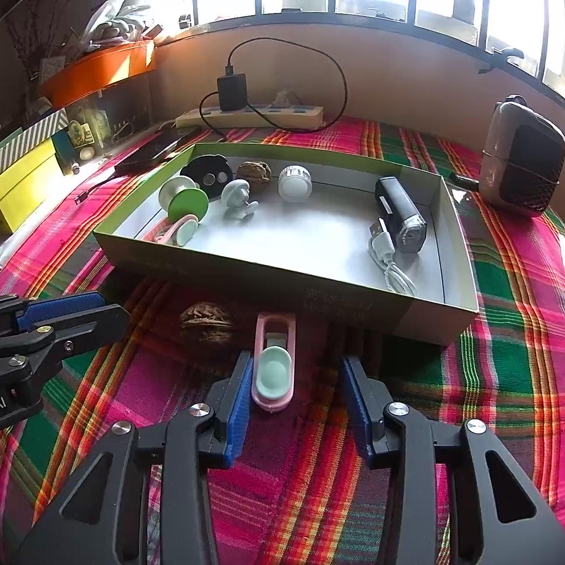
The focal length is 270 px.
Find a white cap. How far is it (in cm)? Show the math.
Position in the image: (294, 183)
Edges: (277, 184), (311, 184)
Apparent size = 311 - 277 = 34 px
True size ≈ 2.7 cm
Depth = focal length * true size / apparent size = 270 * 2.7 / 34 = 21.4 cm
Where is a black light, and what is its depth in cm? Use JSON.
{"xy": [402, 217], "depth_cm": 16.6}
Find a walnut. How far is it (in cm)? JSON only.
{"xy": [207, 324], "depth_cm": 11.9}
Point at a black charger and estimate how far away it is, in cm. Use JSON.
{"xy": [232, 92], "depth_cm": 34.7}
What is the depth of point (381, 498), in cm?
8.8
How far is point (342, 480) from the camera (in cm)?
9.5
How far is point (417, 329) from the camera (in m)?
0.13
